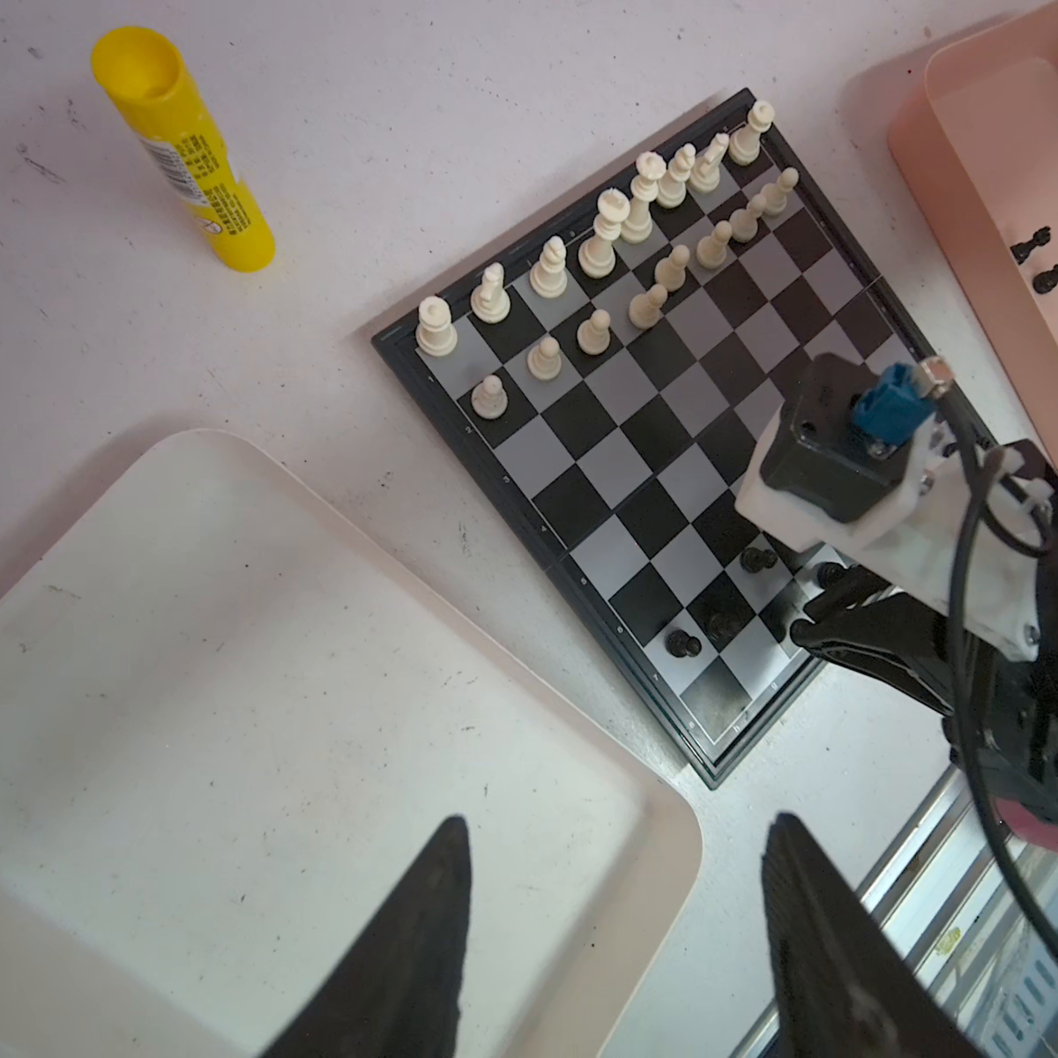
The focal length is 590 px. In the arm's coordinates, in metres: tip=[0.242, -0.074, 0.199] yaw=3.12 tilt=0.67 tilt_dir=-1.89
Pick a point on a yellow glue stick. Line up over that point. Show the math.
Yellow glue stick: at (142, 71)
Spot straight below the gripper: (515, 709)
Gap right in the image ≈ -0.130 m
Gap up in the image ≈ 0.197 m
Image right, in the arm's axes = (cos(yaw), sin(yaw)) = (cos(3.12), sin(3.12)) = (-1.000, 0.022)
Image up, in the arm's axes = (-sin(yaw), cos(yaw)) = (-0.022, -1.000)
Move = gap right × image right + gap up × image up = -0.130 × (-1.000, 0.022) + 0.197 × (-0.022, -1.000) = (0.126, -0.200) m
Goal = tip + move = (0.242, -0.074) + (0.126, -0.200) = (0.368, -0.274) m
Length of the move = √(0.126² + (-0.200)²) = 0.236 m
Lined up before moving (within 0.02 m)? 0.236 ≥ 0.02, so no
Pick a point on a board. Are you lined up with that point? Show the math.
Board: at (612, 460)
Spot straight below the gripper: (515, 709)
Gap right in the image ≈ 0.042 m
Gap up in the image ≈ 0.109 m
Image right, in the arm's axes = (cos(yaw), sin(yaw)) = (cos(3.12), sin(3.12)) = (-1.000, 0.022)
Image up, in the arm's axes = (-sin(yaw), cos(yaw)) = (-0.022, -1.000)
Move = gap right × image right + gap up × image up = 0.042 × (-1.000, 0.022) + 0.109 × (-0.022, -1.000) = (-0.044, -0.108) m
Goal = tip + move = (0.242, -0.074) + (-0.044, -0.108) = (0.198, -0.182) m
Length of the move = √((-0.044)² + (-0.108)²) = 0.117 m
Lined up (within 0.02 m)? 0.117 ≥ 0.02, so no
